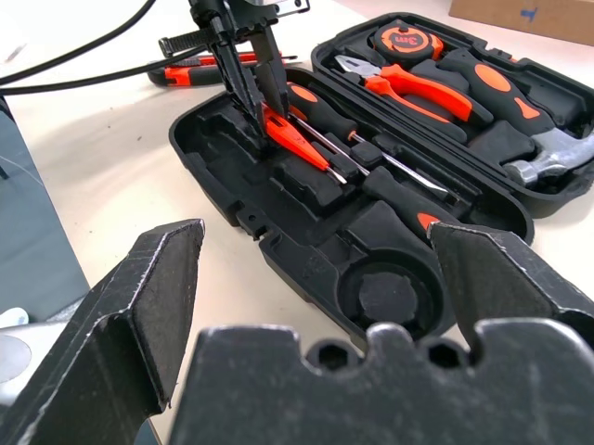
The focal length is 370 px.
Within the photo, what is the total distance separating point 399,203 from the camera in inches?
9.45

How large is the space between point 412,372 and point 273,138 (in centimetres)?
25.2

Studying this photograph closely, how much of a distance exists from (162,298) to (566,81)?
36.5cm

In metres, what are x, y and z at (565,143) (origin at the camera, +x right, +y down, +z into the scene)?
(0.195, -0.056, 0.267)

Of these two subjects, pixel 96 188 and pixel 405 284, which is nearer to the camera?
pixel 405 284

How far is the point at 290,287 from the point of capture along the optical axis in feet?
0.736

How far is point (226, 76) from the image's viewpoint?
26.9cm

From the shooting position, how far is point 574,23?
0.390 meters

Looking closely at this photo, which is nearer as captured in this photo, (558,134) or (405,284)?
(405,284)

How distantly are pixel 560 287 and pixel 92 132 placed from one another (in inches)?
14.47

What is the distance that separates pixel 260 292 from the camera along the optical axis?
0.765 feet

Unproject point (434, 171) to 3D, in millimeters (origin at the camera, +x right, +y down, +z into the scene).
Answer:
(98, -35, 261)

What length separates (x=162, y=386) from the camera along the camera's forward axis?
67 mm

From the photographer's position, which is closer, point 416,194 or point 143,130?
point 416,194

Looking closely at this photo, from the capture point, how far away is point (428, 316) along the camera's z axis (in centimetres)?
20.1

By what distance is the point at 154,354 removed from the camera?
6.4 cm

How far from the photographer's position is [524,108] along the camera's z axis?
0.936ft

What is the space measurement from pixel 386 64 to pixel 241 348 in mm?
345

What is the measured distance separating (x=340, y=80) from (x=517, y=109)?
14.0cm

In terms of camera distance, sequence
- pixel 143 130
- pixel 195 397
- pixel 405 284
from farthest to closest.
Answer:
pixel 143 130
pixel 405 284
pixel 195 397

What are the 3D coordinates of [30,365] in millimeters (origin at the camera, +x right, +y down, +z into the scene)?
(-247, 135, 341)

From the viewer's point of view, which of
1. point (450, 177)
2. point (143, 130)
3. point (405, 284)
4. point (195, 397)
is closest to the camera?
point (195, 397)

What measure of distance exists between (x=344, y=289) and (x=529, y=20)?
15.68 inches
